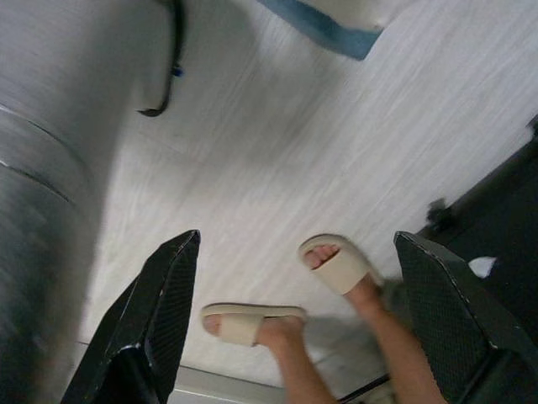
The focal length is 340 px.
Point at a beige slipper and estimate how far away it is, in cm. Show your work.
Location: (241, 320)
Edge pixels: (252, 345), (253, 305)
Size in pixels = √((253 − 252)² + (345 − 305)²) = 40 px
Physical size ≈ 8.5 cm
Distance from the camera = focal length × physical size / size in pixels = 340 × 8.5 / 40 = 72.2 cm
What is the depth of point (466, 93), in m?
0.58
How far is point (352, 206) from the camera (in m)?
0.66
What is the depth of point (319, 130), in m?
0.58
